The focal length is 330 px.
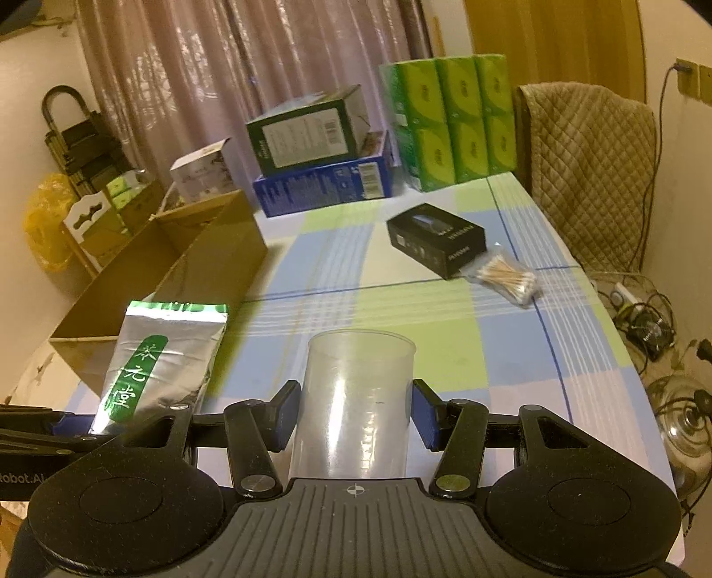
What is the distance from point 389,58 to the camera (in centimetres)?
118.2

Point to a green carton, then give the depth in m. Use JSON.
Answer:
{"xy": [307, 131], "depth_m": 0.562}

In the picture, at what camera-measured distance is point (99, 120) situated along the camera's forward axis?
138.6 cm

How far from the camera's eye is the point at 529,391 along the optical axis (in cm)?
27.9

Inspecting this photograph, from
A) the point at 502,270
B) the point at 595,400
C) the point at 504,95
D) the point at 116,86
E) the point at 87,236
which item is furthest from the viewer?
the point at 116,86

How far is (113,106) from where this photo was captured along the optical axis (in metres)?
1.378

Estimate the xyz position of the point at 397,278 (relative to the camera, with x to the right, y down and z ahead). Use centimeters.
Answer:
(5.8, -3.9, 45.2)

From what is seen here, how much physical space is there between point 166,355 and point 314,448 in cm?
11.0

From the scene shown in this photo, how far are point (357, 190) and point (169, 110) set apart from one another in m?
1.550

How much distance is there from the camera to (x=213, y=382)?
382mm

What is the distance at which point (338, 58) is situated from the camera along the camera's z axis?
1.237m

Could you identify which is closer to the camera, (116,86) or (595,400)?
(595,400)

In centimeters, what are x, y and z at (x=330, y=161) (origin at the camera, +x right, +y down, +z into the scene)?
(-4.6, -28.3, 60.2)

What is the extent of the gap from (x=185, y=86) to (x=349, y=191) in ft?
4.801

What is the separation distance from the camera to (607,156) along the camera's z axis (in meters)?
0.586

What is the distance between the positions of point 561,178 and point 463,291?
516 millimetres

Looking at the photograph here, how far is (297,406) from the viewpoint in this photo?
0.425ft

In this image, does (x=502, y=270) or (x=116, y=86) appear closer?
(x=502, y=270)
